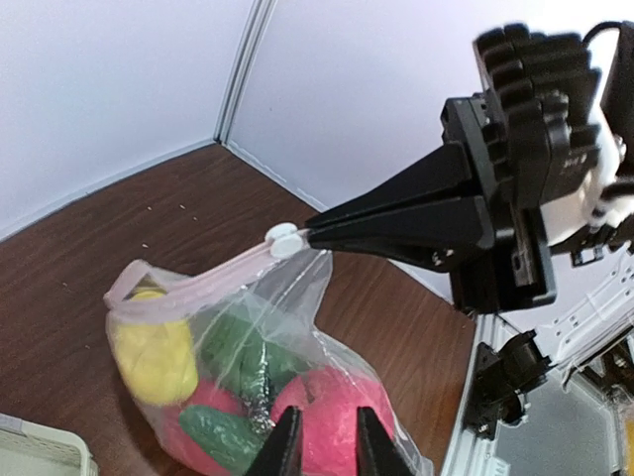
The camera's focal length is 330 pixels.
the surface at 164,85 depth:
51.8 cm
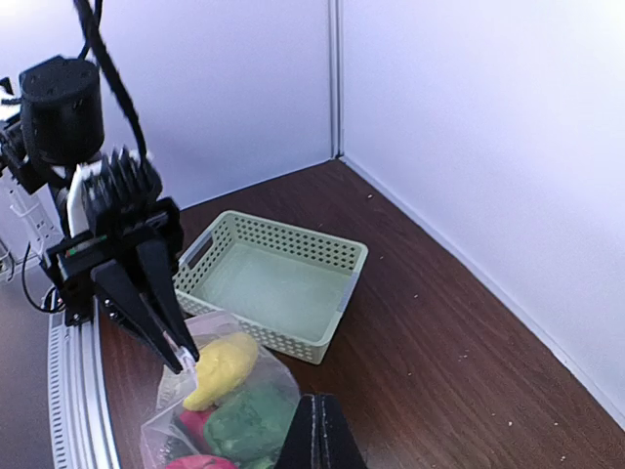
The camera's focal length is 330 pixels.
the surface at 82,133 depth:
17.1 cm
